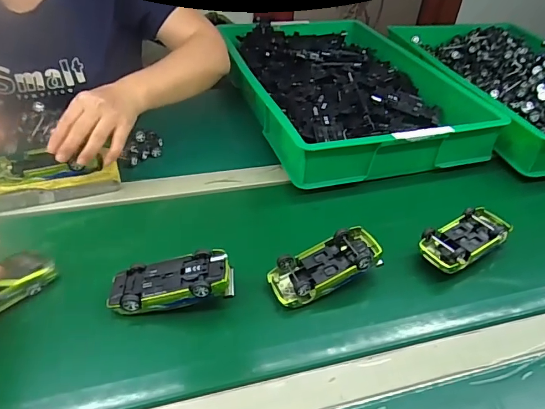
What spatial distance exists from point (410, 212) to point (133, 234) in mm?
427

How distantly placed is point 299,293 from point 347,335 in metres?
0.068

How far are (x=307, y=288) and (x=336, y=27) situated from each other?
0.795m

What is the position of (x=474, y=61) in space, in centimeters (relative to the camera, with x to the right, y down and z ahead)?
(47.5, -33.5, 101.4)

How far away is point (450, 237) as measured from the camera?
1.796 ft

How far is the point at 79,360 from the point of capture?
1.948 ft

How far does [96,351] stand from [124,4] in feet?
1.831

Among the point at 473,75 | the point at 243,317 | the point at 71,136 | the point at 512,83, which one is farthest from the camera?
the point at 473,75

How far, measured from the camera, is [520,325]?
473mm

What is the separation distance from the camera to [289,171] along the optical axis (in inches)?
25.99

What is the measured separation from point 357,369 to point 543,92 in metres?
0.665

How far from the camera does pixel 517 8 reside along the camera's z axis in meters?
1.414

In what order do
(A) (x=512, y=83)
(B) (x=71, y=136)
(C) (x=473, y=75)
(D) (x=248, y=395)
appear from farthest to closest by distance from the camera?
(C) (x=473, y=75), (A) (x=512, y=83), (B) (x=71, y=136), (D) (x=248, y=395)

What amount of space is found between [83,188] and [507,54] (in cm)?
89.4

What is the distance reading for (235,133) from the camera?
100.1 cm

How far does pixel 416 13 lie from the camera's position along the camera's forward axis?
5.650 feet

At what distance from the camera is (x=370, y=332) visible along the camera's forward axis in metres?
0.465

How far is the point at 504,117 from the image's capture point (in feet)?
2.281

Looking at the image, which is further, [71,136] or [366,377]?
[71,136]

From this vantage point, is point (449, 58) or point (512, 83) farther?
point (449, 58)

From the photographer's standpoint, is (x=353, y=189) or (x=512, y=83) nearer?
(x=353, y=189)

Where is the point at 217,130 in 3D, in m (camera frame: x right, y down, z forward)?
(-0.126, -0.170, 0.995)

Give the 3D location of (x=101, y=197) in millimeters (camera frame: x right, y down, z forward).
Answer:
(-242, -11, 609)
